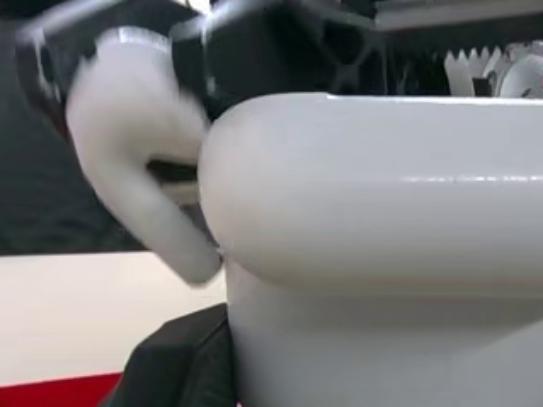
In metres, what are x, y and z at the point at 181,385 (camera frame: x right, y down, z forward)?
(-0.010, 0.019, 0.072)

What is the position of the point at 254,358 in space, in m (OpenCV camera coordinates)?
(-0.002, 0.020, 0.087)

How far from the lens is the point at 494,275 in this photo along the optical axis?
68mm

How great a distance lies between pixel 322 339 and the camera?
0.081m

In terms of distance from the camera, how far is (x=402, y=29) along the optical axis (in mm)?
136

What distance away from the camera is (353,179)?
0.069 meters

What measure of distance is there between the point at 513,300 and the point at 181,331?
0.136 ft

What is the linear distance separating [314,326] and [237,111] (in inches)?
1.06

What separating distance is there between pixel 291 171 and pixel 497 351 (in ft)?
0.111

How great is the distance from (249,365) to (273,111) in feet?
0.109

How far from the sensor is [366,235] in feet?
0.220

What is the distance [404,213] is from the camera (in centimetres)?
6.7

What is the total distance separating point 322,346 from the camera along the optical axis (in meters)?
0.081

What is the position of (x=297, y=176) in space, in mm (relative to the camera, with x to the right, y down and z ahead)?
(3, -3, 70)

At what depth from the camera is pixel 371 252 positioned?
68 millimetres

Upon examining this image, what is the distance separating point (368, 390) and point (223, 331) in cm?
2.1

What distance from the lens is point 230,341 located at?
91 mm
